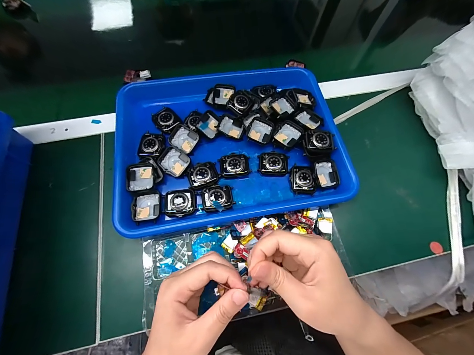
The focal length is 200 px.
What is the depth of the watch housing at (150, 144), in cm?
30.8
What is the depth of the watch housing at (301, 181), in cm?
29.5
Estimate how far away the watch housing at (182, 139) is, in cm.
31.1
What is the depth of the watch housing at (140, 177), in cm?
28.7
